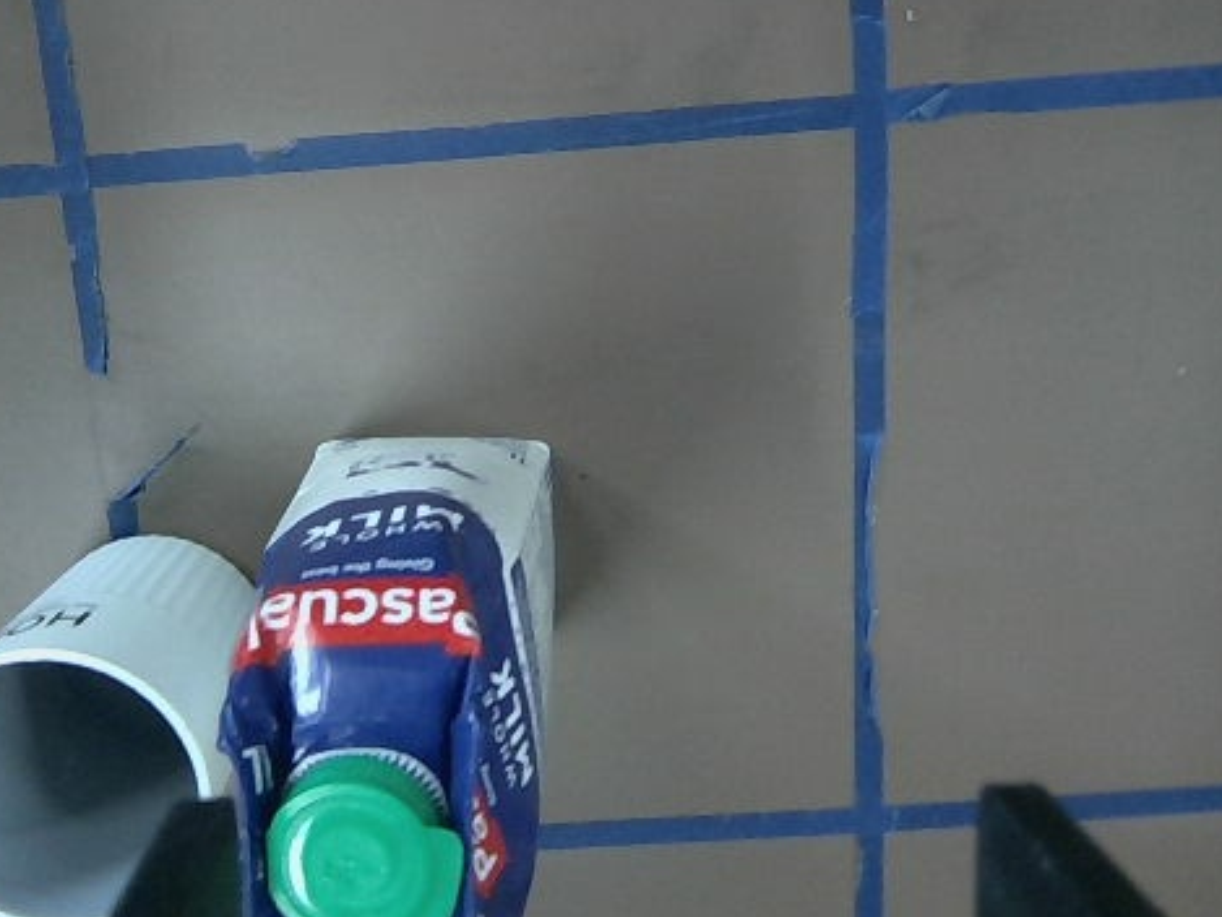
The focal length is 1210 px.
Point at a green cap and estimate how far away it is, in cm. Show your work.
Location: (363, 868)
Endpoints: (269, 851), (462, 851)
Apparent span = 462 − 269 = 193 px
True span ≈ 3.3 cm
Depth = focal length × true span ÷ apparent span = 1210 × 3.3 ÷ 193 = 20.7 cm
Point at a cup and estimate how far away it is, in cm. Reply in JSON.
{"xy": [45, 759], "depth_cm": 37.6}
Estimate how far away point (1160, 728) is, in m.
0.406
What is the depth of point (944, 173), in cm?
36.8
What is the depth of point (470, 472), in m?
0.323
